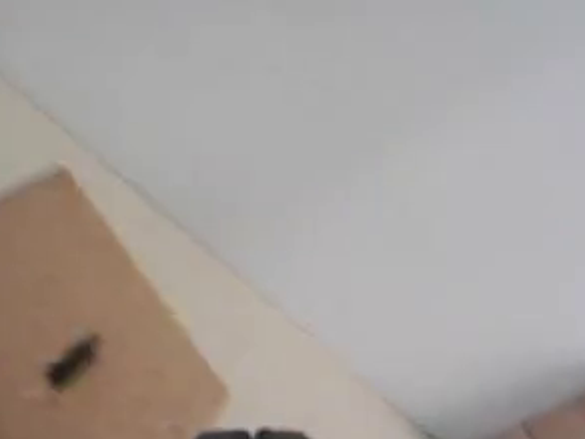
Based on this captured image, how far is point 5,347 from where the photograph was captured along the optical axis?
12.79 inches

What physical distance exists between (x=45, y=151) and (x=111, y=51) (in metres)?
0.084

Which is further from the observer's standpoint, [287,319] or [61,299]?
[287,319]

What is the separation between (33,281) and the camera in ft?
1.188

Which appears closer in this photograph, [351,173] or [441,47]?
[441,47]

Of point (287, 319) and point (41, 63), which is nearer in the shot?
point (41, 63)

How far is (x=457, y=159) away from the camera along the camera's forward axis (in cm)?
80.1

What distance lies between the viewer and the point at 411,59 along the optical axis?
0.733m

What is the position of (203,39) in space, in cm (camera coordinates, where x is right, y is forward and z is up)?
(-6.3, 69.5, 12.7)

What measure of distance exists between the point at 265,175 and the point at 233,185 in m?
0.027

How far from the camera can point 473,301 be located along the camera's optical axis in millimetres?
912

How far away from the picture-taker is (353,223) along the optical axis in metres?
0.833

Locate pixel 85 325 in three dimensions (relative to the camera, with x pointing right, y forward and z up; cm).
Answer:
(-8.0, 37.6, -4.1)

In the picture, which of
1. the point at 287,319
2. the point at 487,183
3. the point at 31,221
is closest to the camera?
the point at 31,221

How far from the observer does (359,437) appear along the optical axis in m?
0.866

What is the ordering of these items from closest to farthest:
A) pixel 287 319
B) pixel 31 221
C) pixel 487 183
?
pixel 31 221, pixel 487 183, pixel 287 319

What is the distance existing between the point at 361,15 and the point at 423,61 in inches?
2.53

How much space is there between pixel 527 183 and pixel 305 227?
7.35 inches

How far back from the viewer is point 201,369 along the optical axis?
43.7 centimetres

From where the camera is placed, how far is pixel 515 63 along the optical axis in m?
0.747

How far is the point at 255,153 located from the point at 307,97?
6.3 centimetres

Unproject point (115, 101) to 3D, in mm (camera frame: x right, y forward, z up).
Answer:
(-130, 716, 86)

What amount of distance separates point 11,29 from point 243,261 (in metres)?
0.282
